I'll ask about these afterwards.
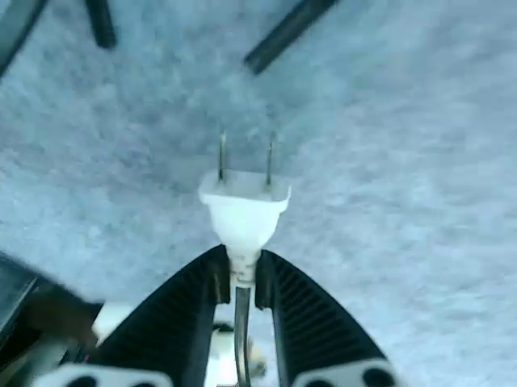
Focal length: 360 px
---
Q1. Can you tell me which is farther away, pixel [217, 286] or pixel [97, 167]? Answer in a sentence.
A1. It would be pixel [97, 167].

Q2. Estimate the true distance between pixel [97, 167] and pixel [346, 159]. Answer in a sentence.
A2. It's about 0.092 m.

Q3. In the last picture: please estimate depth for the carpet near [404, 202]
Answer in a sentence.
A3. It's 0.126 m away.

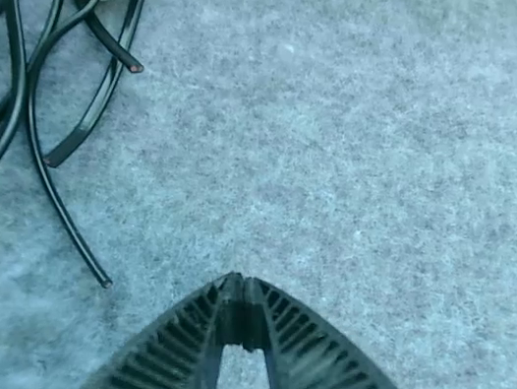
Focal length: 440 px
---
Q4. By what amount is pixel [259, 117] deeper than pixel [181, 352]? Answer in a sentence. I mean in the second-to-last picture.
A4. I'd say 0.024 m.

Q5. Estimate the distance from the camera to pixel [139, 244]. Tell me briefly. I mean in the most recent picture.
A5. Maybe 0.157 m.

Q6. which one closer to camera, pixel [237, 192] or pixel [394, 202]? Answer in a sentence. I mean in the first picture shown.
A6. It's pixel [237, 192].

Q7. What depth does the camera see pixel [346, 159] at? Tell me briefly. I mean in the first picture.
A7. 0.115 m, roughly.

